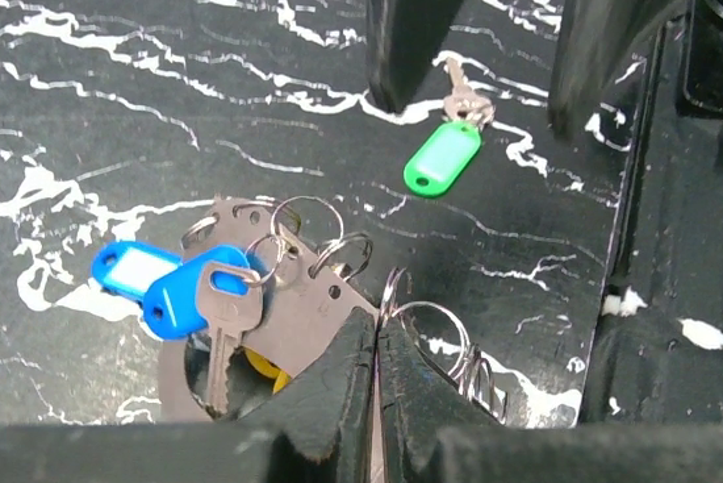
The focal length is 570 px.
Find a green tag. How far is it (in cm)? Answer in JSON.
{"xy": [435, 166], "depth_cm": 26.0}
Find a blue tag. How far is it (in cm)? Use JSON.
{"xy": [130, 265], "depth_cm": 20.2}
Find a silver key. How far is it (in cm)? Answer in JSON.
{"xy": [230, 312], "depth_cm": 16.7}
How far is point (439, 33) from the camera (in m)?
0.134
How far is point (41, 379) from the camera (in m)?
0.197
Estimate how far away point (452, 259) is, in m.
0.235
